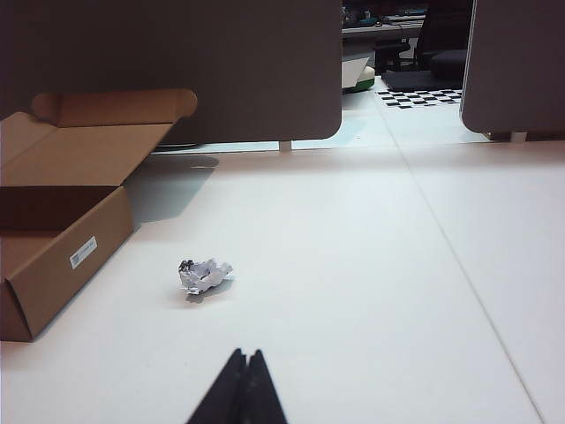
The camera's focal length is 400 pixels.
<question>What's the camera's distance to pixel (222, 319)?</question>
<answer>Roughly 0.348 metres.</answer>
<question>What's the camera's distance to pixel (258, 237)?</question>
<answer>Roughly 0.469 metres.</answer>
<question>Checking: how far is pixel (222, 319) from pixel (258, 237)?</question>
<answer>Roughly 0.138 metres.</answer>
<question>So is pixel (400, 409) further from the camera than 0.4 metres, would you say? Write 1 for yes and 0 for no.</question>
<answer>0</answer>
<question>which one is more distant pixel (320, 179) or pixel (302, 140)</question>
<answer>Pixel (302, 140).</answer>
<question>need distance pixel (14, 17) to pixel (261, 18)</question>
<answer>Roughly 0.403 metres.</answer>
